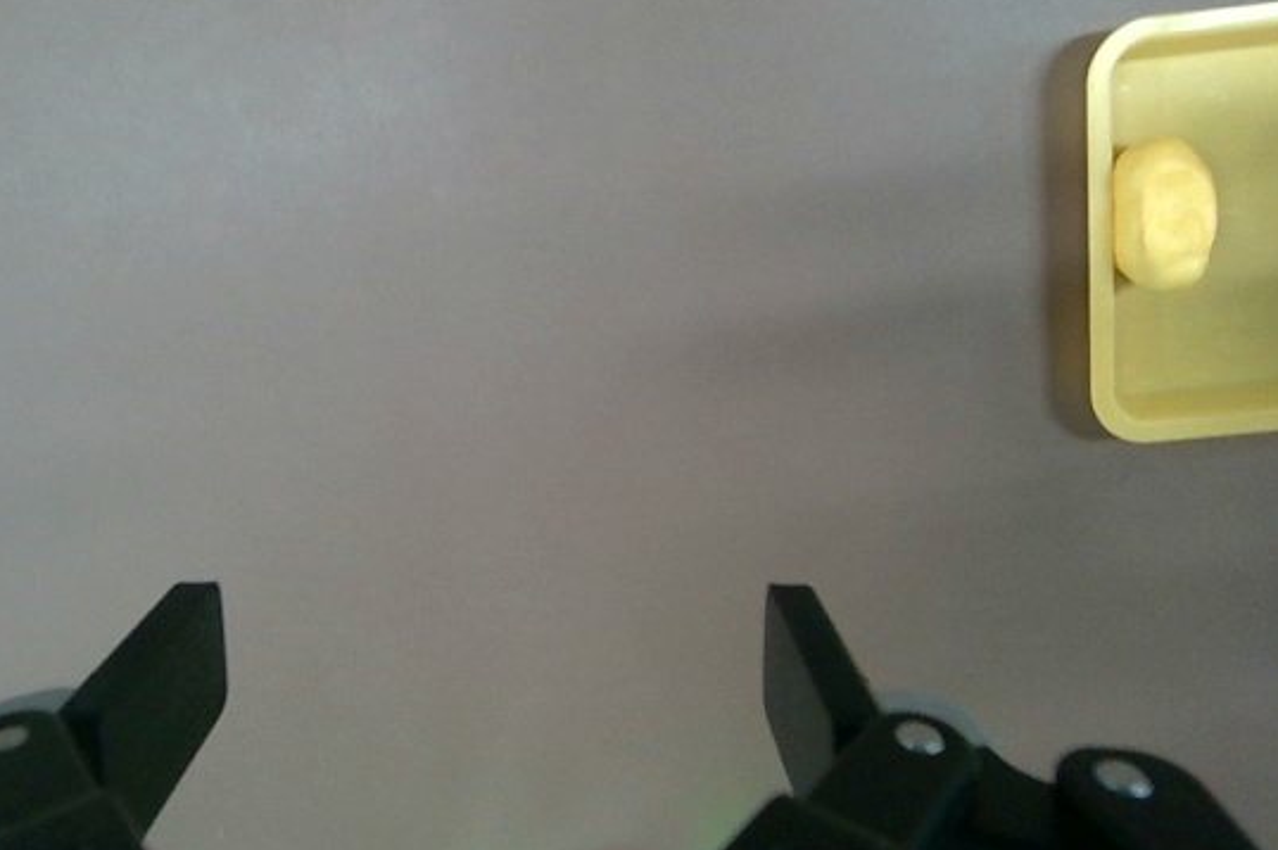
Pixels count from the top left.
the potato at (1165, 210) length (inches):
3.6
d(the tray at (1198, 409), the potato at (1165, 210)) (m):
0.145
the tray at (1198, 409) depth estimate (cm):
58.8
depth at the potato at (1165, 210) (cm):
53.8
